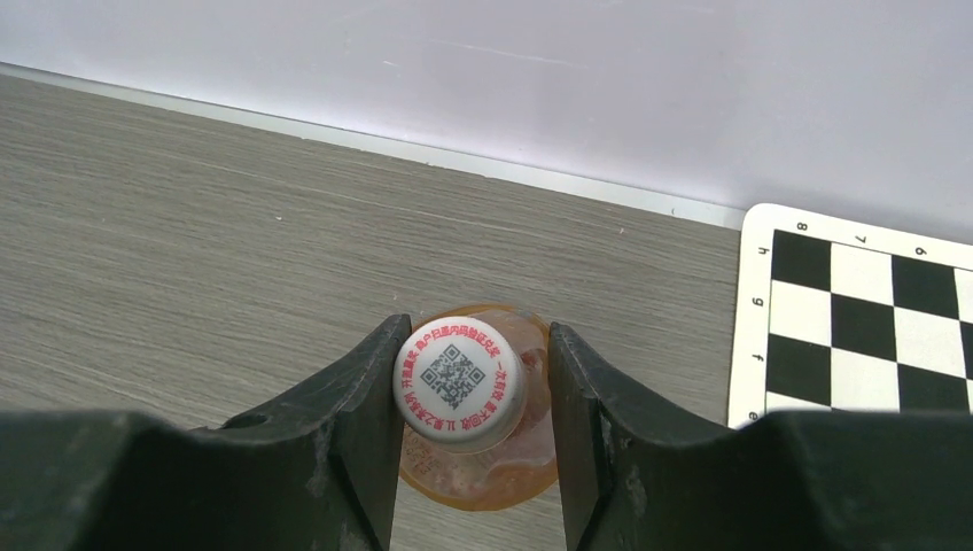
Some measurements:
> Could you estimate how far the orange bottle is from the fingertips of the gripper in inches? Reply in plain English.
It's 1.5 inches.
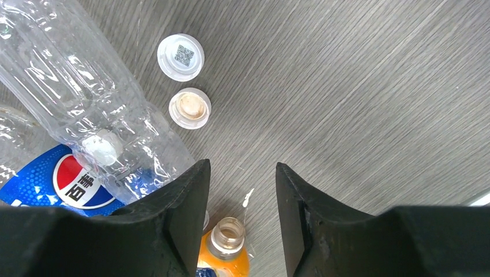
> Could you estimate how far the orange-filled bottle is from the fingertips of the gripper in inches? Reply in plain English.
It's 4.6 inches.
